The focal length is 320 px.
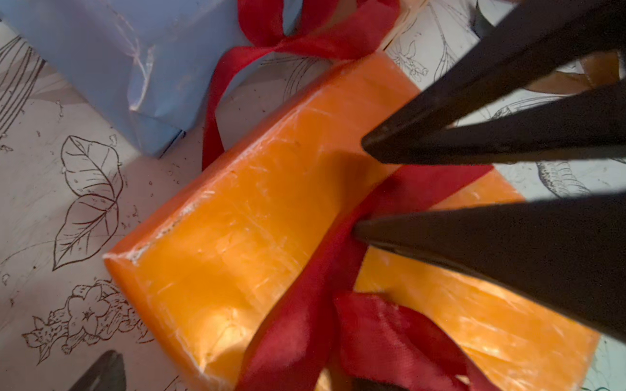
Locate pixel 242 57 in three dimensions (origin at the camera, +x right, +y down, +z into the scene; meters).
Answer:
(-0.031, -0.056, 0.136)

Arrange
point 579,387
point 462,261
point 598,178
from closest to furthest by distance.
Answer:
point 462,261, point 579,387, point 598,178

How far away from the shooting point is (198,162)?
0.176 metres

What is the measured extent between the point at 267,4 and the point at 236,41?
2.1cm

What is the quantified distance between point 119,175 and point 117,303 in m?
0.062

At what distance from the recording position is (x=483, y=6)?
325mm

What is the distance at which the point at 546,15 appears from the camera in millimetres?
73

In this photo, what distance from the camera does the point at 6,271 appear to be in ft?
0.402

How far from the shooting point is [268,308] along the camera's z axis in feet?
0.308

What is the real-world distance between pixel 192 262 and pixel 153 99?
0.061m

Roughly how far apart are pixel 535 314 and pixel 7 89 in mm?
252

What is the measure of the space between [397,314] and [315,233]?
31mm

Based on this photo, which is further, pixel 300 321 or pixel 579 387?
pixel 579 387

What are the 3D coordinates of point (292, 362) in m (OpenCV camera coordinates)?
(-0.007, 0.042, 0.089)

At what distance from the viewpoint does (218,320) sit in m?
0.087

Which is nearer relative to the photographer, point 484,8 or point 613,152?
point 613,152

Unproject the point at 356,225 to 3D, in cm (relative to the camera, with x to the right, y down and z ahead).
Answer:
(1.2, 0.9, 11.0)

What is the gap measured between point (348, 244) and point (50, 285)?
13.6 cm

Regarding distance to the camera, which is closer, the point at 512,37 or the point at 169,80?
the point at 512,37

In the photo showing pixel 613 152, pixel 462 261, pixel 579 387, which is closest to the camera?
pixel 462 261

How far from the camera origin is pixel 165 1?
0.107 meters

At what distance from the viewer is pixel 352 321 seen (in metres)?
0.096

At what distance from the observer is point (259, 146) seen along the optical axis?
10.7 cm
